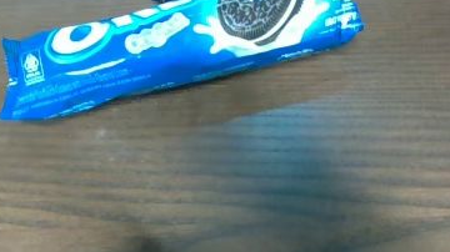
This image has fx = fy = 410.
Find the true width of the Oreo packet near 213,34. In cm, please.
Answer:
Probably around 4.0 cm.
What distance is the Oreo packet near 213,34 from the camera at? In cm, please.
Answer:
Approximately 19.3 cm.
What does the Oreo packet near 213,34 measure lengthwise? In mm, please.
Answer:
I'd put the Oreo packet near 213,34 at 170 mm.
